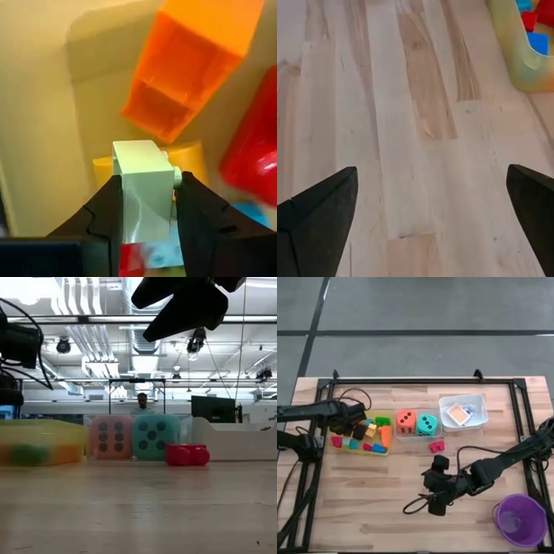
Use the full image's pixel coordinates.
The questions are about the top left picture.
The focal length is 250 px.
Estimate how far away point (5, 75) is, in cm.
15.2
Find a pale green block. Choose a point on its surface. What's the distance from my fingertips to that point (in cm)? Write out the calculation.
Where the fingertips would meet: at (145, 184), depth ≈ 11.0 cm
Pale green block: at (141, 188), depth ≈ 9.1 cm
Forward = object depth - fingertip depth = 9.1 - 11.0 = -1.9 cm
Right of the fingertips ≈ -0.3 cm
Down from the fingertips ≈ -0.2 cm
Distance = sqrt(forward^2 + right^2 + down^2) = sqrt((-1.9)^2 + (-0.3)^2 + (-0.2)^2) = 1.9 cm
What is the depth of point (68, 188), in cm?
16.1
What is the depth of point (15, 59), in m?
0.149
